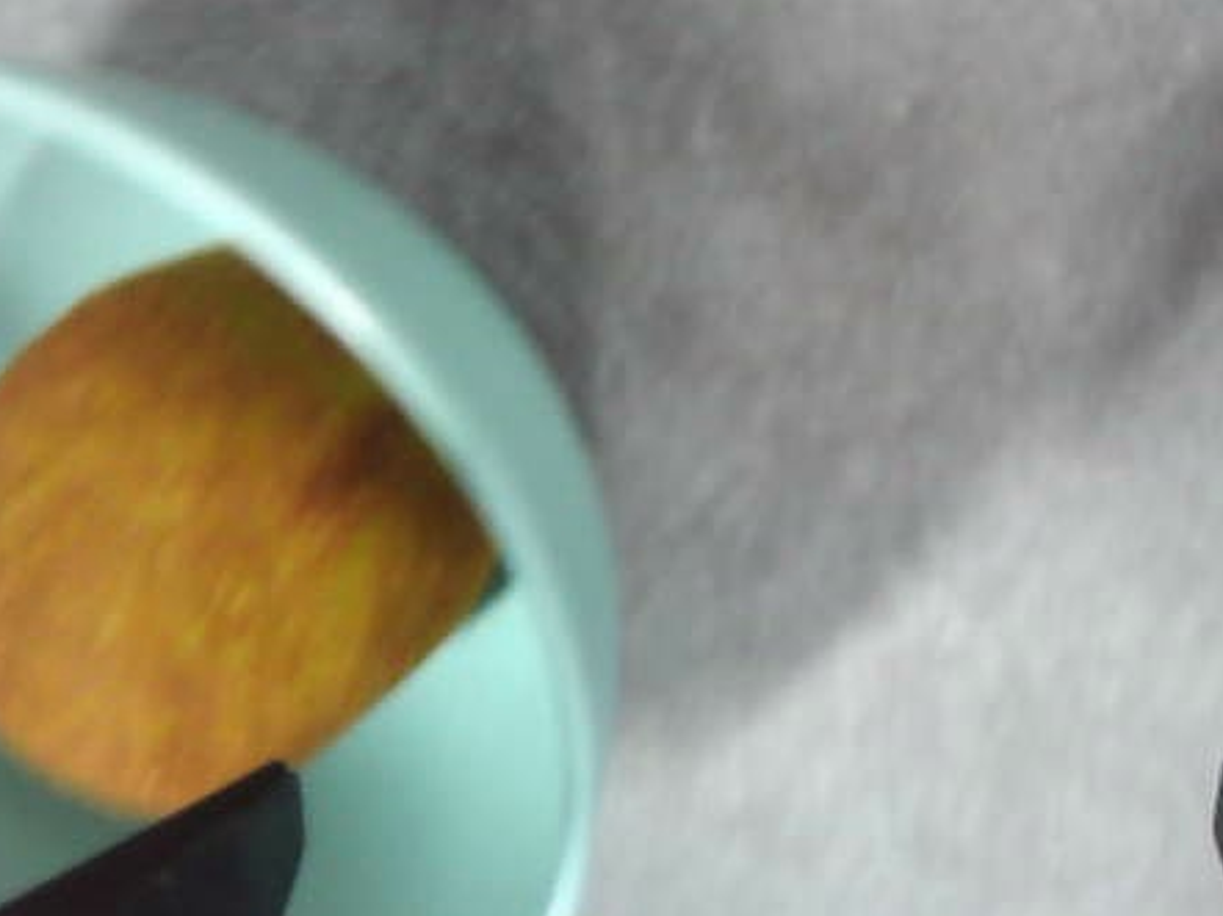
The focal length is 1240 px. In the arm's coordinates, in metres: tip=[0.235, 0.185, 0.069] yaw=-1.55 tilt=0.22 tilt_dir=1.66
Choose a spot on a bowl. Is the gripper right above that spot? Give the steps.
Bowl: pixel (20, 186)
Going straight down, the gripper lands at: (841, 591)
Error right in the image ~ -0.098 m
Error up in the image ~ 0.050 m
Image right, in the arm's axes = (cos(yaw), sin(yaw)) = (cos(-1.55), sin(-1.55)) = (0.021, -1.000)
Image up, in the arm's axes = (-sin(yaw), cos(yaw)) = (1.000, 0.021)
Move = error right * image right + error up * image up = -0.098 * (0.021, -1.000) + 0.050 * (1.000, 0.021) = (0.048, 0.099) m
New position = tip + move = (0.235, 0.185) + (0.048, 0.099) = (0.283, 0.284) m
Distance to move = sqrt(0.048**2 + 0.099**2) = 0.110 m
Lined up (within 0.02 m)? 0.110 >= 0.02, so no
